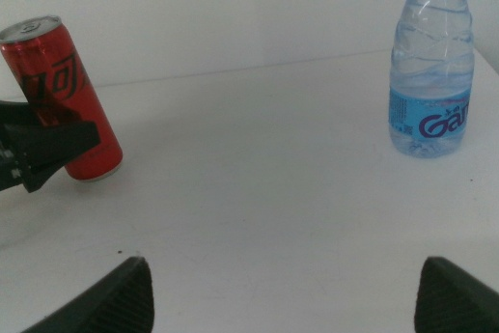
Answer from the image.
left/right shift for the bottle @ <431, 58> = Right by 122 mm
EE-frame vertical error the bottle @ <431, 58> = Up by 37 mm
required end effector move to reach the red can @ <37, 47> = Left by 188 mm, up by 43 mm, forward by 263 mm
gripper advance needed to reach the bottle @ <431, 58> = 245 mm
